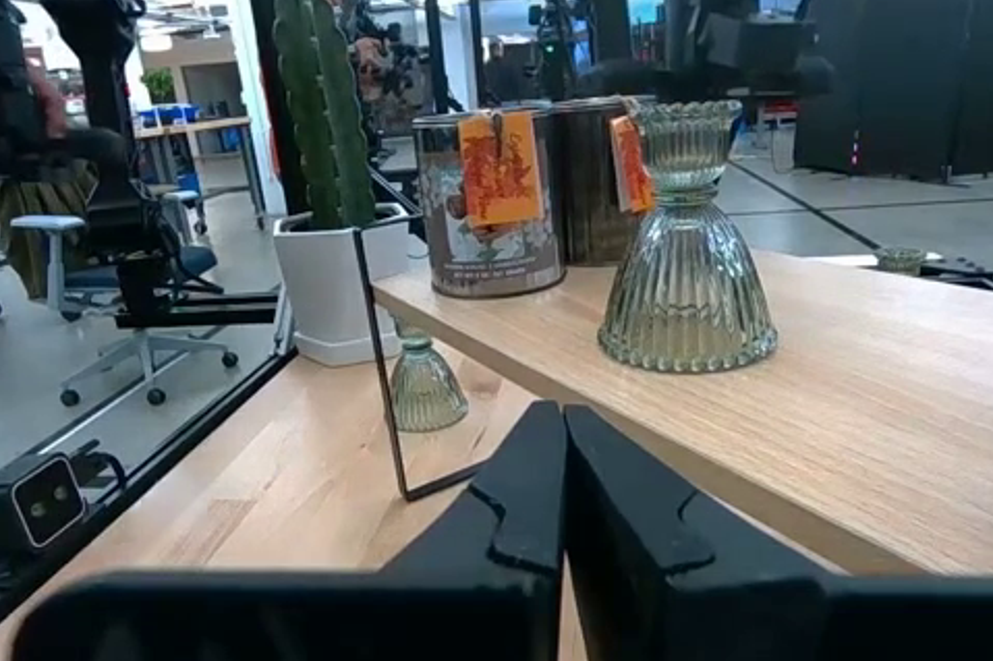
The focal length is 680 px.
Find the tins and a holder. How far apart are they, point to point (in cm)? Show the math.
Tins: pixel (490, 202), depth ≈ 31.9 cm
Holder: pixel (685, 251), depth ≈ 24.8 cm
Gap in the image plane ≈ 8.0 cm
Depth gap = 31.9 - 24.8 = 7.1 cm
Straight-line distance = √(gap in the image plane² + depth gap²) = √(8.0² + 7.1²) = 10.7 cm
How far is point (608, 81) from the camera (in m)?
0.457
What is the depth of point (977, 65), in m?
4.296
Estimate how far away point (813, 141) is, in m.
5.199
